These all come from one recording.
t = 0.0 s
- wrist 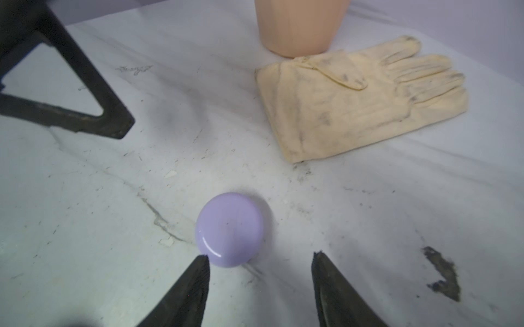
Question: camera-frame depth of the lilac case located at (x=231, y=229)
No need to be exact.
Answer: Approximately 13 cm

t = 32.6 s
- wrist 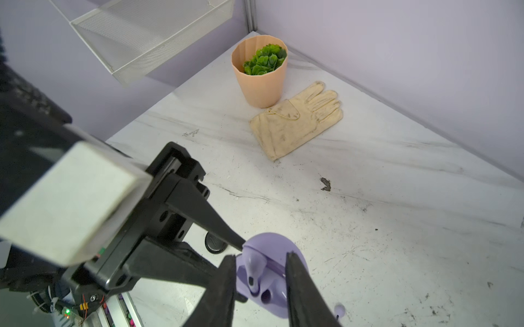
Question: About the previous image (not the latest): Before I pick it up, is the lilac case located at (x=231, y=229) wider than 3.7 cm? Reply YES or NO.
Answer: YES

